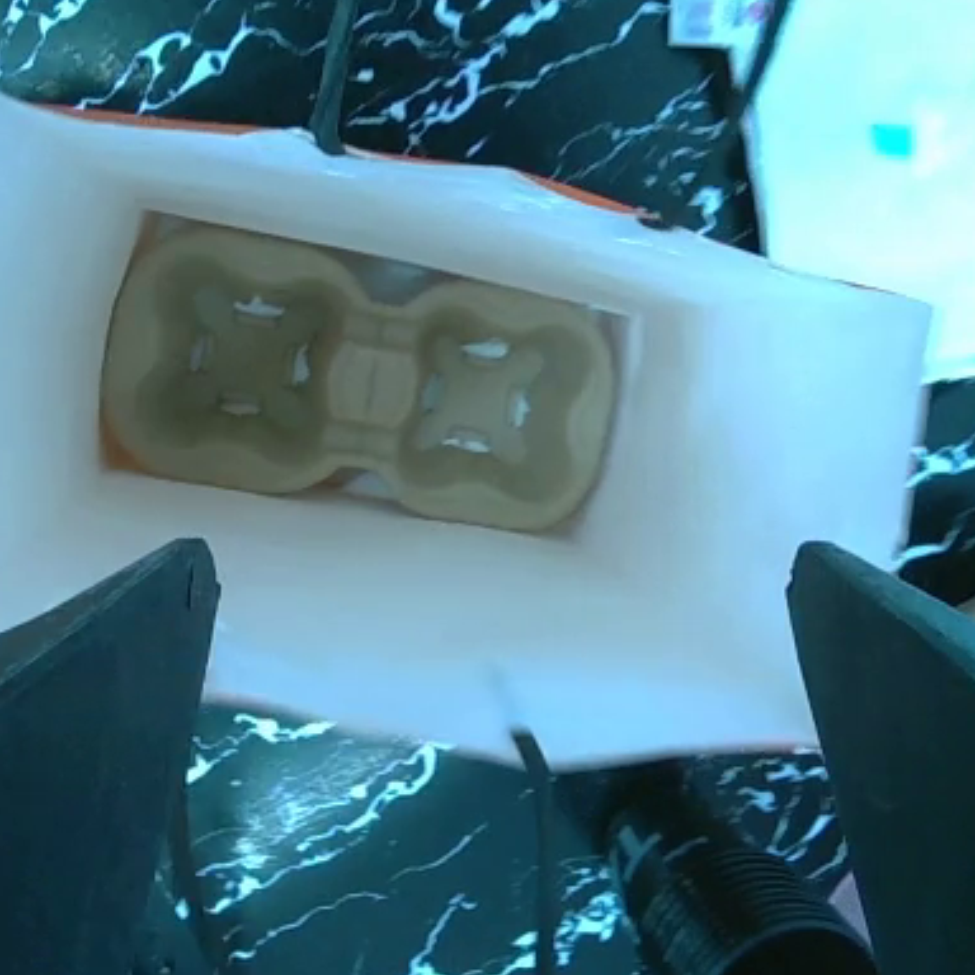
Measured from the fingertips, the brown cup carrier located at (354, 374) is 11.4 in away.
